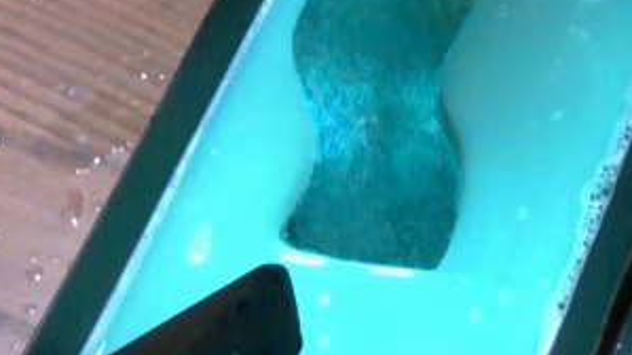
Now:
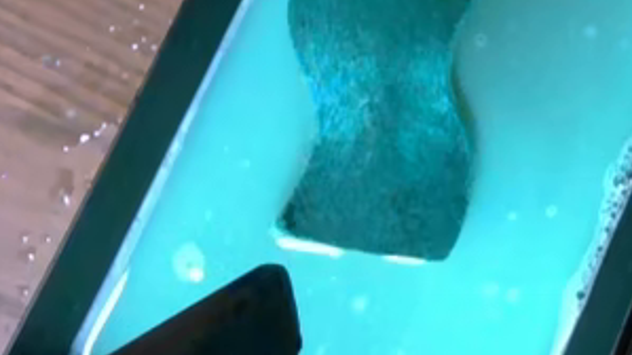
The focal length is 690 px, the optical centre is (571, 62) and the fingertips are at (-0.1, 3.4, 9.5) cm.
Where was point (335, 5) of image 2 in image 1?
[335, 35]
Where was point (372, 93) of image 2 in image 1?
[369, 115]
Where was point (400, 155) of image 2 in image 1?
[394, 172]
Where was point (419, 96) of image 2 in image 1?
[411, 118]
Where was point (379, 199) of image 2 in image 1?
[375, 213]
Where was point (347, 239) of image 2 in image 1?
[345, 251]
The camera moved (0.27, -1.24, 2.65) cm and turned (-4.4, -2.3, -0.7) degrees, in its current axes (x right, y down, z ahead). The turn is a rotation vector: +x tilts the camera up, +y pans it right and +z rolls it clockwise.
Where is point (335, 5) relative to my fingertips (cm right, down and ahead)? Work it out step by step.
In image 1: (335, 35)
Lens distortion: small
Without the rotation = (335, 35) rotated by (4.4, 2.3, 0.7) degrees = (365, -20)
Shift in x = 365 - 335 = 30 px
Pixels from centre = 365 - 571 = -206 px
Depth = (focal length * move right - pixels from centre * move ahead) / shift = (690 * 0.27 - (-206) * 2.65) / 30 = (186.3 - (-545.9)) / 30 = 732.2 / 30 = 24.4 cm
Right of the camera = (x - centre x) * depth / focal length = (335 - 571) * 24.4 / 690 = -8.3 cm
Down from the camera = (y - centre y) * depth / focal length = (5 - 62) * 24.4 / 690 = -2.0 cm
Offset = (right, down, depth) - fingertips = (-8.3, -2.0, 24.4) - (-0.1, 3.4, 9.5) = (-8.2, -5.4, 14.9) cm
If I closed now, would that point be between the fingertips? no
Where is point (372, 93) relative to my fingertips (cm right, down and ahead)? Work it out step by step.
In image 1: (369, 115)
Lens distortion: small
Without the rotation = (369, 115) rotated by (4.4, 2.3, 0.7) degrees = (399, 59)
Shift in y = 59 - 93 = -34 px
Pixels from centre = 59 - 62 = -3 px
Depth = (focal length * move down - pixels from centre * move ahead) / shift = (690 * (-1.24) - (-3) * 2.65) / (-34) = (-855.6 - (-7.95)) / (-34) = -847.65 / (-34) = 24.9 cm
Right of the camera = (x - centre x) * depth / focal length = (372 - 571) * 24.9 / 690 = -7.2 cm
Down from the camera = (y - centre y) * depth / focal length = (93 - 62) * 24.9 / 690 = 1.1 cm
Offset = (right, down, depth) - fingertips = (-7.2, 1.1, 24.9) - (-0.1, 3.4, 9.5) = (-7.1, -2.3, 15.4) cm
If I closed now, would that point be between the fingertips? no
